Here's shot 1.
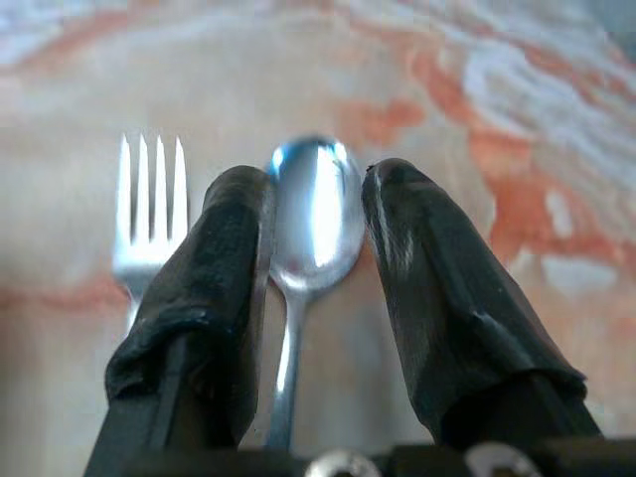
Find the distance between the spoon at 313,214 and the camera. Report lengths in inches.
Roughly 5.6 inches from the viewpoint.

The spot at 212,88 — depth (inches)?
Roughly 7.5 inches.

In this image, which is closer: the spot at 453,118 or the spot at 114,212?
The spot at 114,212 is closer.

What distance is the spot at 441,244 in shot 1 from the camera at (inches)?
That's 2.6 inches.

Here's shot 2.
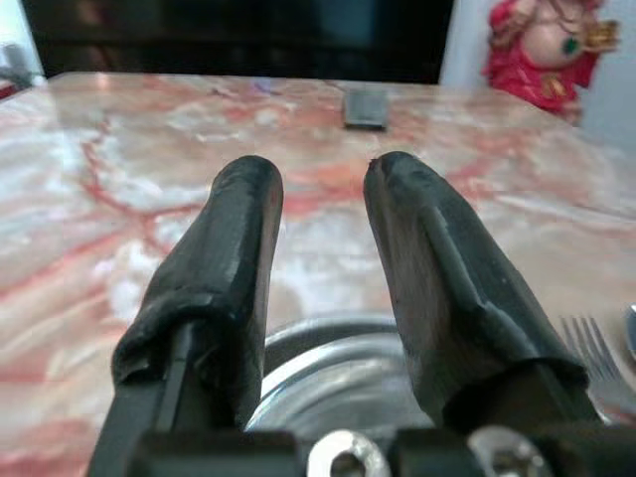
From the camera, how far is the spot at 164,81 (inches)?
That's 29.3 inches.

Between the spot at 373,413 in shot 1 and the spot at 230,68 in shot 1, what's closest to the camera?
The spot at 373,413 in shot 1 is nearer.

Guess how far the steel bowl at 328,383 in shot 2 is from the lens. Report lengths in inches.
Maybe 6.3 inches.

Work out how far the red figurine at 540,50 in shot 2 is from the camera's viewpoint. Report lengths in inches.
39.6 inches, roughly.

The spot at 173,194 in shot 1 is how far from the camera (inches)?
5.8 inches or so.

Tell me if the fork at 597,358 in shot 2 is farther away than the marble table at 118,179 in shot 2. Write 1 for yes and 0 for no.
0

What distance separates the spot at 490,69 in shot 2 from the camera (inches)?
I'd say 42.5 inches.

